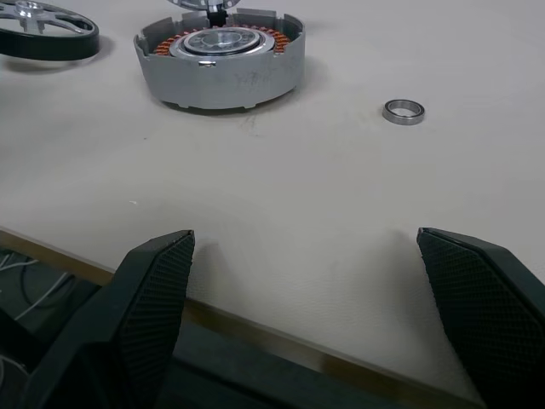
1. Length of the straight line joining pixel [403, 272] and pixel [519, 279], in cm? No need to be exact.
4 cm
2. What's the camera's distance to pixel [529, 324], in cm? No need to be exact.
6 cm
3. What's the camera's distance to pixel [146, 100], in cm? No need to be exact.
20 cm
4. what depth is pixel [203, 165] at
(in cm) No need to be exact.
15 cm
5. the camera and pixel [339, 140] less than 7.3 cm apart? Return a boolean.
False
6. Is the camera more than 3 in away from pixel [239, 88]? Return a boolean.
True
